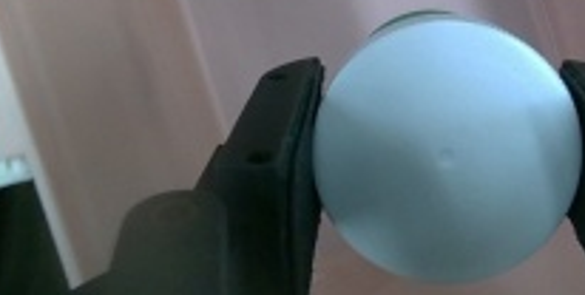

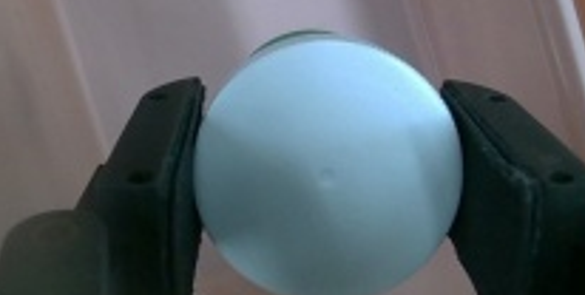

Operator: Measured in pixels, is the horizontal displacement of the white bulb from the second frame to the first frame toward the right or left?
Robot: right
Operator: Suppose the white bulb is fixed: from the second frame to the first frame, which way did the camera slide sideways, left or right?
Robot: left
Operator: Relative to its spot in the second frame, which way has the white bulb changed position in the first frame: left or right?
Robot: right
